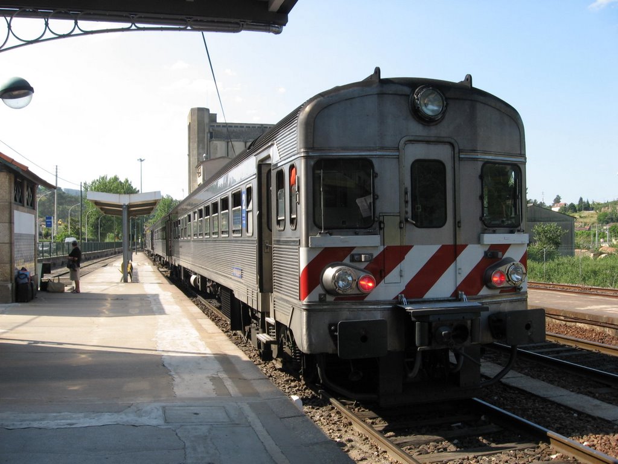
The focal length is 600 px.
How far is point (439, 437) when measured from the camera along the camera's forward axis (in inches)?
219

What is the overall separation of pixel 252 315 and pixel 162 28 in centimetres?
451

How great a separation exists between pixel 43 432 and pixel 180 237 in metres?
15.3

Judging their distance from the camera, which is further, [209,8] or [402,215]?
[209,8]

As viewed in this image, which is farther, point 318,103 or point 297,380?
point 297,380

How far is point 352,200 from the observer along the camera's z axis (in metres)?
5.98

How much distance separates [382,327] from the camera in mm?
5621

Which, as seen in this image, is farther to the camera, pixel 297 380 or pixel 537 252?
pixel 537 252

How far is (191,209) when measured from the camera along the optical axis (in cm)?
1689

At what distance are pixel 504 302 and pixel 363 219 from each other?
5.84 feet

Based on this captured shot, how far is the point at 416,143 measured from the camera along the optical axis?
20.3ft

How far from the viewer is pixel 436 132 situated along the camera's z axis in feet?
20.5

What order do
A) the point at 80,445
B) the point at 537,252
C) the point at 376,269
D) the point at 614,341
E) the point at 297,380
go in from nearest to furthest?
the point at 80,445 < the point at 376,269 < the point at 297,380 < the point at 614,341 < the point at 537,252

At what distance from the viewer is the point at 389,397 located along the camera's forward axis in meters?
5.92

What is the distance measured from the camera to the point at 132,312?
14.3m

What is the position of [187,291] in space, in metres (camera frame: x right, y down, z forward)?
(-4.40, 2.16, 21.84)

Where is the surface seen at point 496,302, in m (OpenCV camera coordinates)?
(1.97, 0.74, 6.29)

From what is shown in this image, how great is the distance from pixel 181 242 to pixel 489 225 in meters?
14.6

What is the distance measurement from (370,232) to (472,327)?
134 centimetres

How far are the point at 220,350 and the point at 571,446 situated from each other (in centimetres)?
592

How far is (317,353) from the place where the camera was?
5.80 m

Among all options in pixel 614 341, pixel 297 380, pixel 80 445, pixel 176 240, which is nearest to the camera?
pixel 80 445

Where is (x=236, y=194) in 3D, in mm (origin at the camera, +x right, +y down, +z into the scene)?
(-1156, -604, 9625)
